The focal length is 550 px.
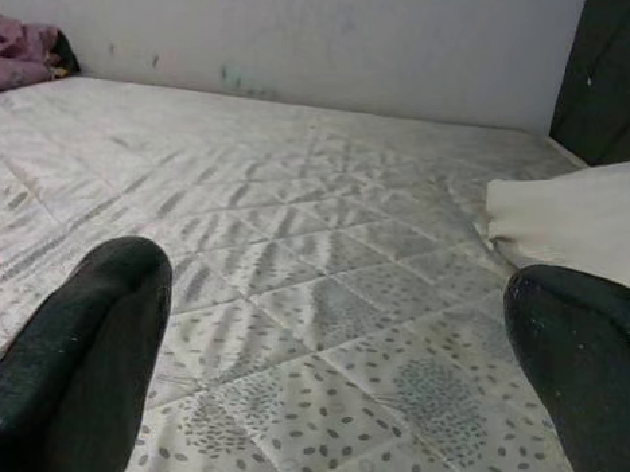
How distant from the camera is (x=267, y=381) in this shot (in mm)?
392

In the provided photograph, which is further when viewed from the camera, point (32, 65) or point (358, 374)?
point (32, 65)

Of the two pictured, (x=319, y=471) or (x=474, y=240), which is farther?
(x=474, y=240)

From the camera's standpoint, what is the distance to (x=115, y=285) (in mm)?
78

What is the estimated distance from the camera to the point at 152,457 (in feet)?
1.037

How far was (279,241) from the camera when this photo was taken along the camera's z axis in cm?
61.9

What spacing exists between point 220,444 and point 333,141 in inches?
32.05

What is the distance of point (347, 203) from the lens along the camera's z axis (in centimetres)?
75.9

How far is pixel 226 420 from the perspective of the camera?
35.2 cm

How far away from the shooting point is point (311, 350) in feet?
1.427

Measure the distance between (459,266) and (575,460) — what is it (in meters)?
0.553

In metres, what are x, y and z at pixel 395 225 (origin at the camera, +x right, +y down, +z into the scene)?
(0.103, -0.014, 0.707)

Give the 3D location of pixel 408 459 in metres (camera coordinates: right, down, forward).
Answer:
(0.059, 0.141, 0.343)

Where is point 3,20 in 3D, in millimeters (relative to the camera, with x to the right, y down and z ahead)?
(-775, -535, 1354)

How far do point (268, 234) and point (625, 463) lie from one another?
0.569 meters

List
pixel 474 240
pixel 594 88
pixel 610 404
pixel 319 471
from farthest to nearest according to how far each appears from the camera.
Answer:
pixel 594 88, pixel 474 240, pixel 319 471, pixel 610 404

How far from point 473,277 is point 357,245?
134 mm

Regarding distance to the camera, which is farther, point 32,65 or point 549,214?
point 32,65

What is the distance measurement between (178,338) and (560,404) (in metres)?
0.375

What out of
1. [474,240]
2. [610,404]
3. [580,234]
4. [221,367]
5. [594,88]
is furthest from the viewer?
[594,88]

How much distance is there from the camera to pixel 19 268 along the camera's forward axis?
499 millimetres

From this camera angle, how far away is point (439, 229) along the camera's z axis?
71.8 centimetres

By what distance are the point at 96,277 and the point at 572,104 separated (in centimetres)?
133.5
